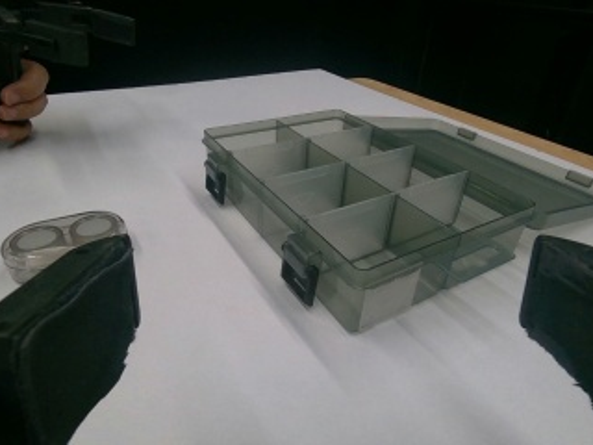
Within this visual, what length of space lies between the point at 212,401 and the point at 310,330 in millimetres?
57

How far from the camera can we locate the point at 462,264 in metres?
0.20

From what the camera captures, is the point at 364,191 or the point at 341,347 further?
the point at 364,191

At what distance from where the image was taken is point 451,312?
8.46 inches

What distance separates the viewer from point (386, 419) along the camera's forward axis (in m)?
0.16

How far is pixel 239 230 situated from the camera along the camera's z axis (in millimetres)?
270

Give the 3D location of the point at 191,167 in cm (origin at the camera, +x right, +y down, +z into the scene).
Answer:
(-9.1, -4.7, 34.9)

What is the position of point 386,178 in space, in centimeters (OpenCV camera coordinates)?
(6.6, -3.2, 29.7)

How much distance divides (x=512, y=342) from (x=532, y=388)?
0.03 m

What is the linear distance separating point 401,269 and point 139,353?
125 millimetres

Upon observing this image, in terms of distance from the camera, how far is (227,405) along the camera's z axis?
164 millimetres

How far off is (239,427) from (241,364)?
0.098 ft

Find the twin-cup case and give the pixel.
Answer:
(63, 241)

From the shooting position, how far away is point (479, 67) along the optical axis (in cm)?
135.7

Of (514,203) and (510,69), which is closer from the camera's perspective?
(514,203)

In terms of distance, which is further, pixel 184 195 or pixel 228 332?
pixel 184 195

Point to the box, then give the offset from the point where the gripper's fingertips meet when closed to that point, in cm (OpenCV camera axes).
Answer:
(365, 204), offset (3.0, -1.6, 11.0)

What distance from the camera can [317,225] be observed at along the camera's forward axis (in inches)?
8.32

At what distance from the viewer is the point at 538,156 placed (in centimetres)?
39.5
